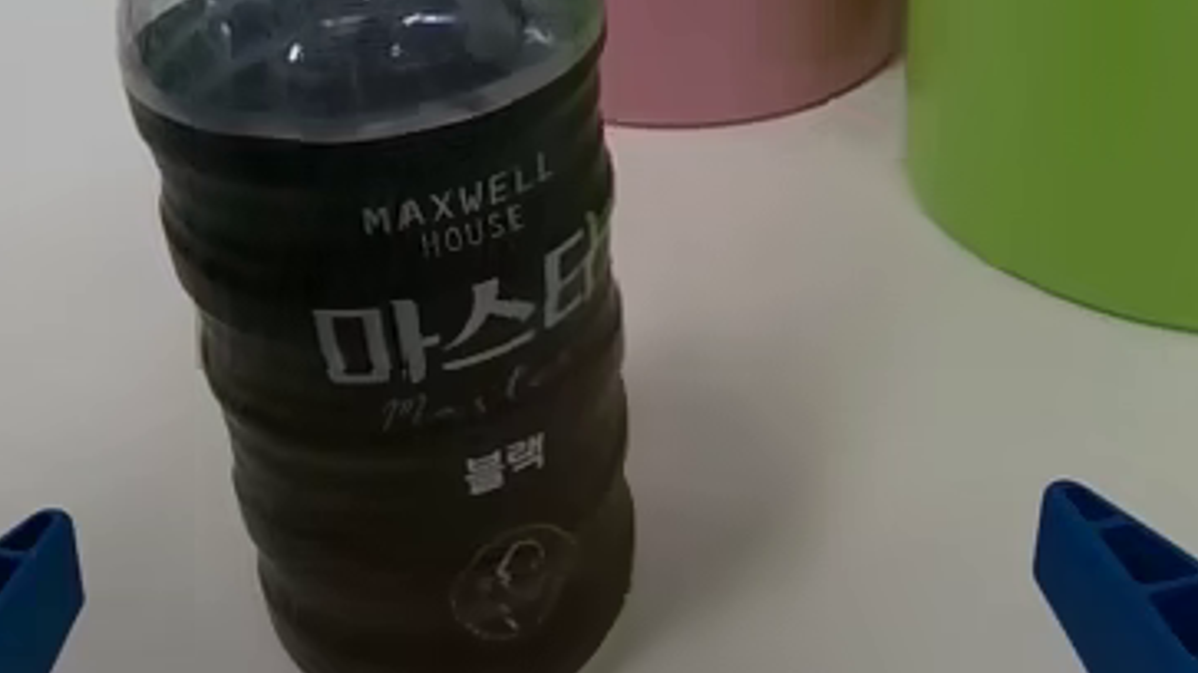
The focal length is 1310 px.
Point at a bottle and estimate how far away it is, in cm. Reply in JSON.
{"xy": [364, 80], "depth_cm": 15.9}
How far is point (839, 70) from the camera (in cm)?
40.0
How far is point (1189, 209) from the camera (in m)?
0.281
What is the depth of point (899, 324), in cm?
30.8
